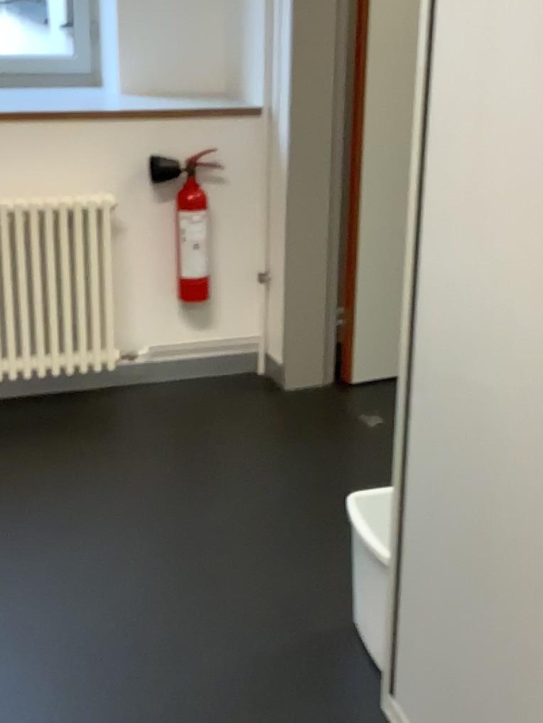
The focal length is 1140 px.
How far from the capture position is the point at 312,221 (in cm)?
390

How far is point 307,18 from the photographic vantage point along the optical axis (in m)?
3.69

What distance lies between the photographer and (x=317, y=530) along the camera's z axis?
3.08 meters

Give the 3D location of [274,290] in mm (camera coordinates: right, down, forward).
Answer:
(13, -254, 4081)

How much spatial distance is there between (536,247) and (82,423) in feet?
7.80

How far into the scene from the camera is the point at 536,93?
5.07 ft

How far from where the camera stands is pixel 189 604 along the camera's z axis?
2712mm

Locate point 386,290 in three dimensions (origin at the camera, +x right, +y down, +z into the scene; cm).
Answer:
(42, -26, 413)

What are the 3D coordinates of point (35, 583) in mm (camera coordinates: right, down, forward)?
(-569, 534, 2788)

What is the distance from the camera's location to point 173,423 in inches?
147

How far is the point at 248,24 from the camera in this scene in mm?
3917

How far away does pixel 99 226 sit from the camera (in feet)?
12.2

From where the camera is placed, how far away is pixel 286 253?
3.99 metres

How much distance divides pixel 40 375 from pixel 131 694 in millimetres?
1633
